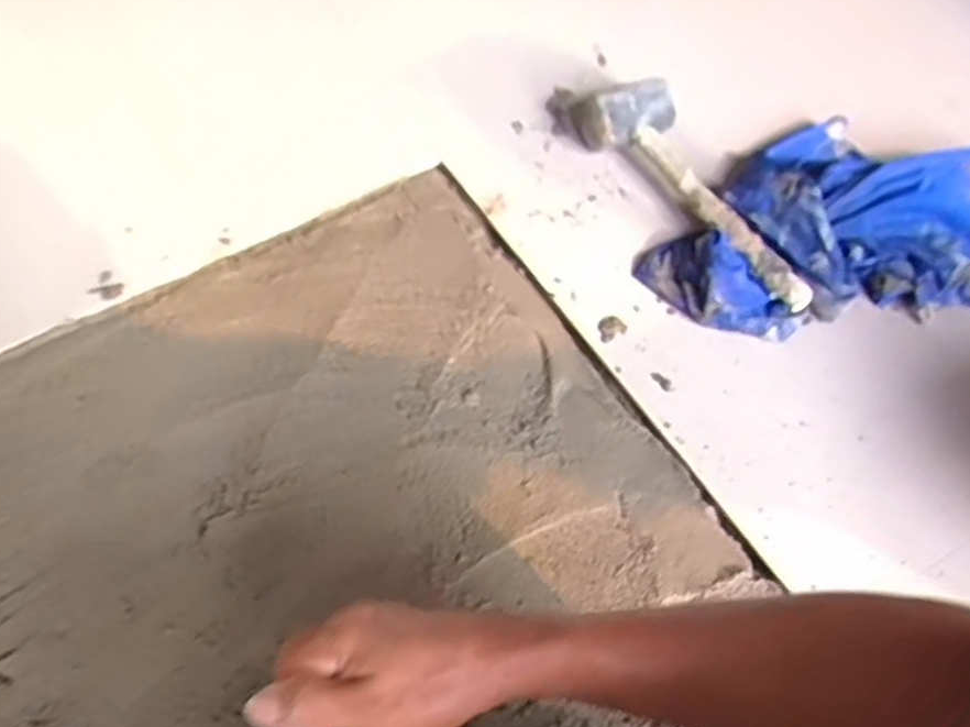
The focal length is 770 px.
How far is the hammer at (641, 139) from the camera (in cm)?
78.7
